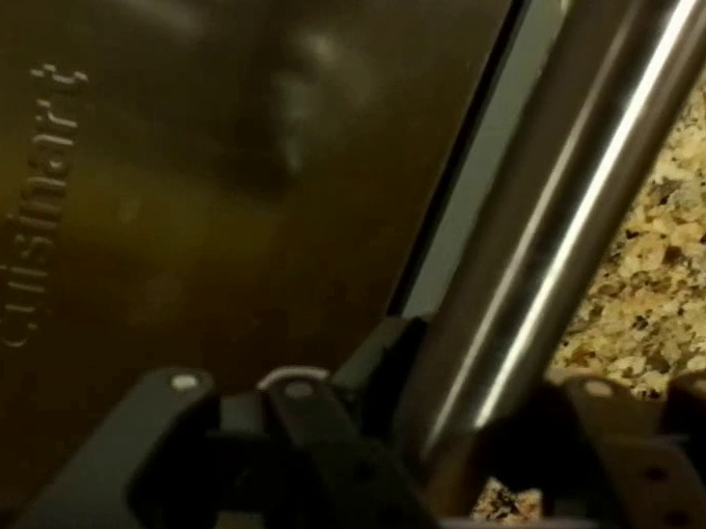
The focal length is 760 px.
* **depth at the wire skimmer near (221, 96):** wire skimmer not visible
* **handle (x, y):** (576, 181)
* **camera depth of the point at (69, 518):** 0.089 meters
* **the point at (341, 496) distance from viewpoint:** 0.090 meters
